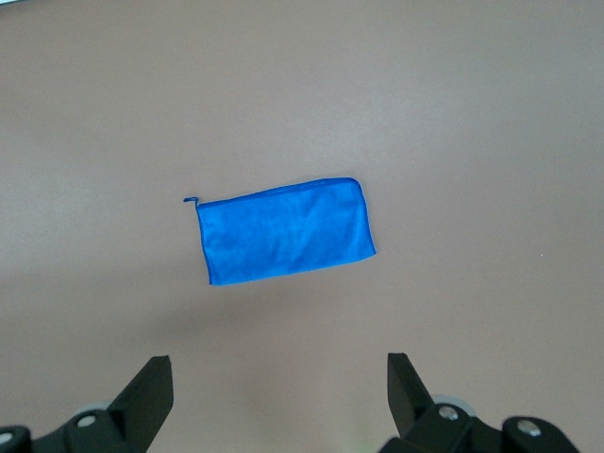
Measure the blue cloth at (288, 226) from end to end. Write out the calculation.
Physical span: about 29.1 cm
Edges: (202, 242), (366, 213)
Span in the image = sqrt((366 - 202)^2 + (242 - 213)^2) = 167 px
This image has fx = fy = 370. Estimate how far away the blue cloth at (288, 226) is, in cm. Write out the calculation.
Depth = focal length * physical span / span in the image = 370 * 29.1 / 167 = 64.5 cm
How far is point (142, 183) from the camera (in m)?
0.634
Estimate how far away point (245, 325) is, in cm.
66.0
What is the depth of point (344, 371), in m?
0.667
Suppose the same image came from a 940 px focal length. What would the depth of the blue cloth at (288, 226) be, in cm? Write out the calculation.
Depth = focal length * physical span / span in the image = 940 * 29.1 / 167 = 163.8 cm
